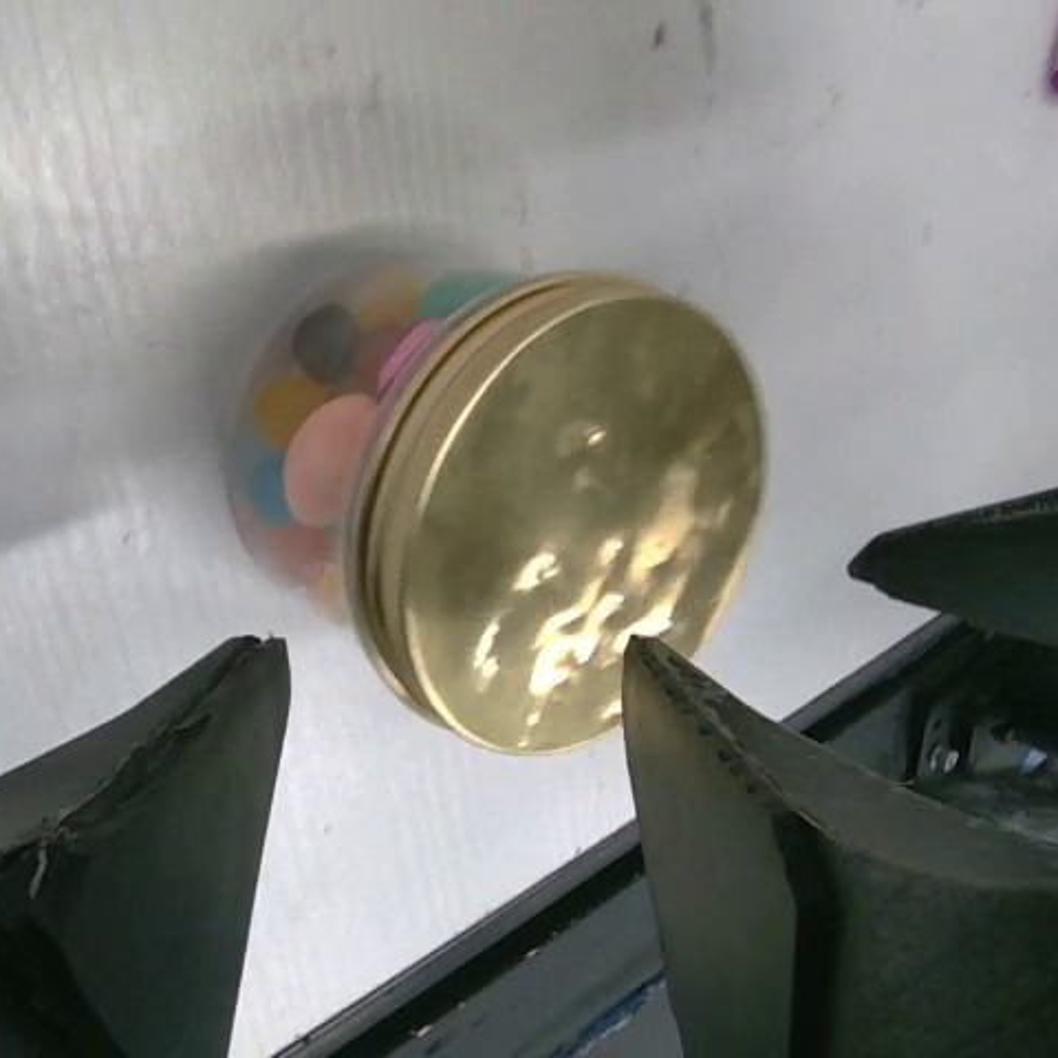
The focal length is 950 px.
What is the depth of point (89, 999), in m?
0.071
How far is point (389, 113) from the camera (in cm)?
17.9
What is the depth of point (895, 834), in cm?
7.2
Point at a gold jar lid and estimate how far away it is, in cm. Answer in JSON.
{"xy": [554, 519], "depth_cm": 14.7}
